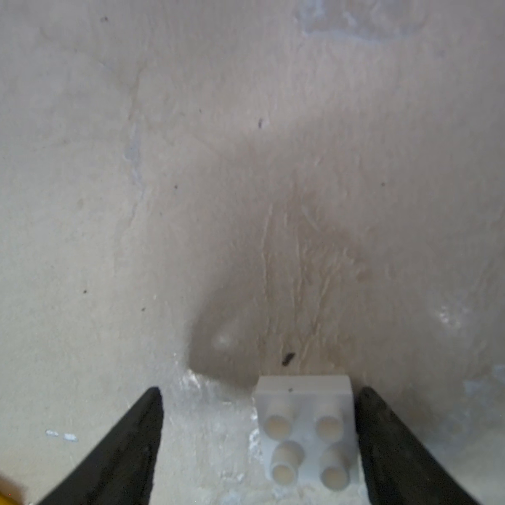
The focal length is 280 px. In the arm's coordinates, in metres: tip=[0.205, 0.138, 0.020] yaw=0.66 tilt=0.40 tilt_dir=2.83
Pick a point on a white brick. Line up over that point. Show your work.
White brick: at (306, 428)
Going straight down, the gripper lands at: (257, 411)
Gap right in the picture ≈ 0.016 m
Gap up in the picture ≈ -0.002 m
Picture right, in the arm's axes = (cos(yaw), sin(yaw)) = (cos(0.66), sin(0.66)) = (0.790, 0.613)
Picture up, in the arm's axes = (-sin(yaw), cos(yaw)) = (-0.613, 0.790)
Move = gap right × picture right + gap up × picture up = 0.016 × (0.790, 0.613) + (-0.002) × (-0.613, 0.790) = (0.014, 0.008) m
Target = tip + move = (0.205, 0.138) + (0.014, 0.008) = (0.219, 0.146) m
Distance to move = √(0.014² + 0.008²) = 0.016 m
Lined up before the move (within 0.02 m)? 0.016 < 0.02, so yes
